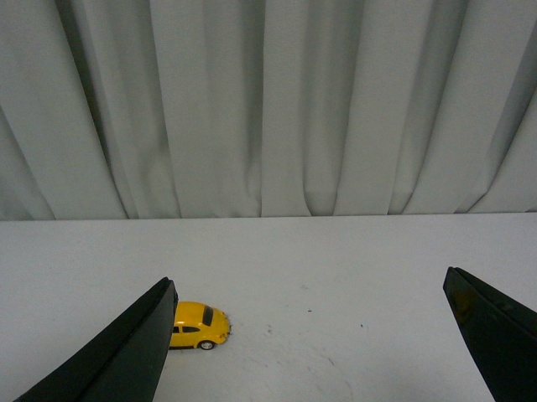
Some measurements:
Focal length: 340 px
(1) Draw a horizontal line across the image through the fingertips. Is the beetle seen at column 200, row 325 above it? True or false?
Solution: False.
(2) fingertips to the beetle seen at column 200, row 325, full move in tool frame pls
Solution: Left 8.1 cm, down 21.6 cm, forward 16.5 cm.
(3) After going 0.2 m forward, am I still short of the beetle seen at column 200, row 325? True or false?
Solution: False.
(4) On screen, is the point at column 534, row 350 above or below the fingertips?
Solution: Below.
